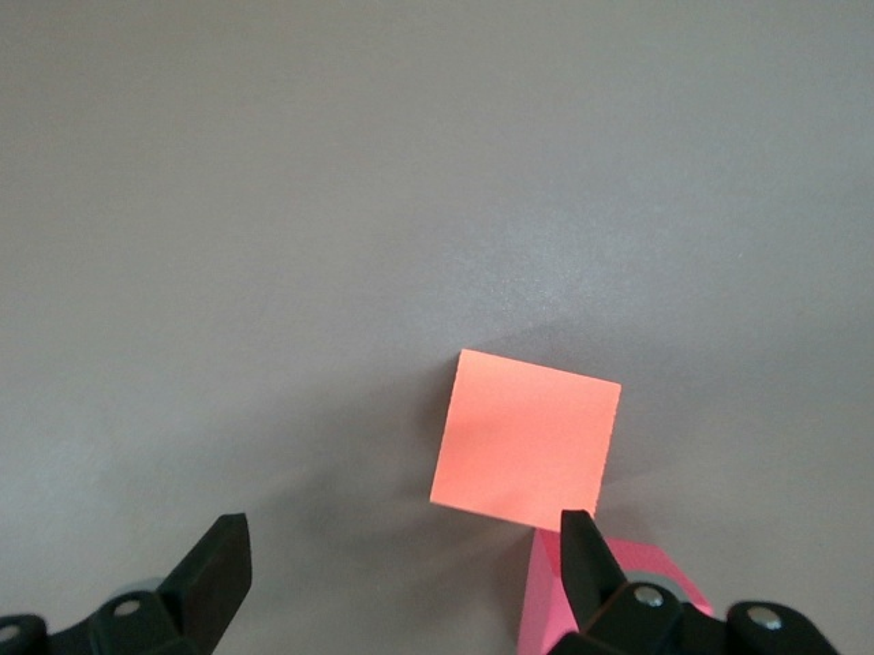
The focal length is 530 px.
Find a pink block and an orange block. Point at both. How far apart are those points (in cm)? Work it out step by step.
Pink block: at (548, 617), depth ≈ 19.9 cm
Orange block: at (529, 426), depth ≈ 20.1 cm
Gap across the image ≈ 7.3 cm
Depth gap = 20.1 - 19.9 = 0.2 cm
Straight-line distance = √(gap across the image² + depth gap²) = √(7.3² + 0.2²) = 7.3 cm
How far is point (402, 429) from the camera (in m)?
0.262
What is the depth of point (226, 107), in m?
0.275
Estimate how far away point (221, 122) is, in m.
0.275
